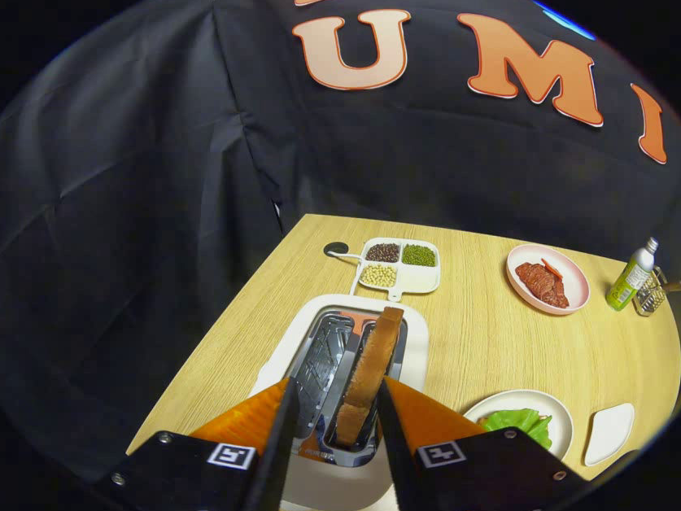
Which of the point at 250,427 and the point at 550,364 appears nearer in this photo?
the point at 250,427

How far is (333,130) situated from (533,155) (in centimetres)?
56.4

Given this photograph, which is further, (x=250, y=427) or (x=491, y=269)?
(x=491, y=269)

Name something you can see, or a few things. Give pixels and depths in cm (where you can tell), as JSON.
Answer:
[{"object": "toaster", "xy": [336, 392], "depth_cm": 17.4}, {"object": "pink plate", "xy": [571, 275]}, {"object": "green bottle", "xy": [632, 277]}, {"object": "round white plate", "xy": [555, 413]}, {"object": "wooden table", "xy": [502, 344], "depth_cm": 35.0}, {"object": "bread slice", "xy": [372, 373], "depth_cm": 12.8}]

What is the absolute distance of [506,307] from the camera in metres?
0.414

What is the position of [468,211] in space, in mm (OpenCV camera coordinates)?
(364, -151, 694)

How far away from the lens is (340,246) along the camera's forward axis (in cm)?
60.2

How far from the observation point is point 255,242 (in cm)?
95.5

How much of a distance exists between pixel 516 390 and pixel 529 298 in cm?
21.3

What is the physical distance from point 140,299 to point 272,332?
1.614 feet

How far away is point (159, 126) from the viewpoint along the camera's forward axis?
19.51 inches

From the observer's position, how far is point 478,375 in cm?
31.2

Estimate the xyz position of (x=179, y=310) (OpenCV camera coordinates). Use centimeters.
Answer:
(-52.0, 19.4, 73.1)

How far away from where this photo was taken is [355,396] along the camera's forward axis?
0.121 m

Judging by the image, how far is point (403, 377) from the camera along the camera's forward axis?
173mm

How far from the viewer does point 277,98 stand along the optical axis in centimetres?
68.9

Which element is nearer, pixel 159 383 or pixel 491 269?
pixel 491 269

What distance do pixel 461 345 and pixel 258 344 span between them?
0.325 metres
